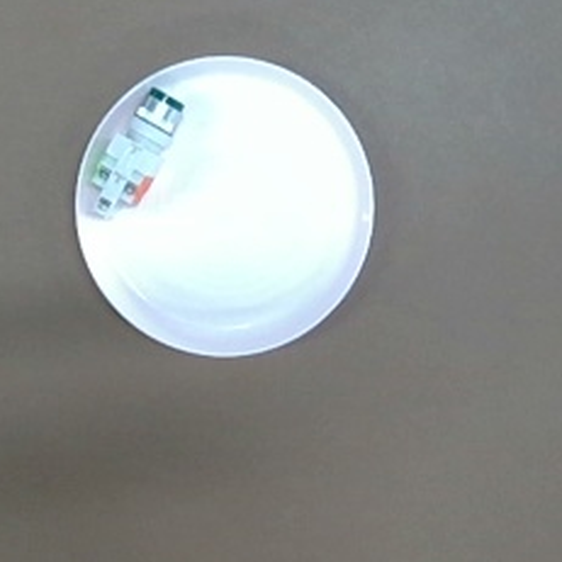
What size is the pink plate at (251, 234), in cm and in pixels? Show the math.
Physical span ≈ 18.6 cm
Opposite edges: (223, 57), (223, 356)
Span in pixels = 356 - 57 = 299 px
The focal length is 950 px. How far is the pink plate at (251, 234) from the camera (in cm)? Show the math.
Distance = focal length · physical span / span in pixels = 950 · 18.6 / 299 = 59.1 cm
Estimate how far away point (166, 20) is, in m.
0.581
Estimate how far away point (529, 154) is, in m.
0.584
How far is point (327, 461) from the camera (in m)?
0.621
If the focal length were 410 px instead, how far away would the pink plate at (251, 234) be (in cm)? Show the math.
Distance = focal length · physical span / span in pixels = 410 · 18.6 / 299 = 25.5 cm
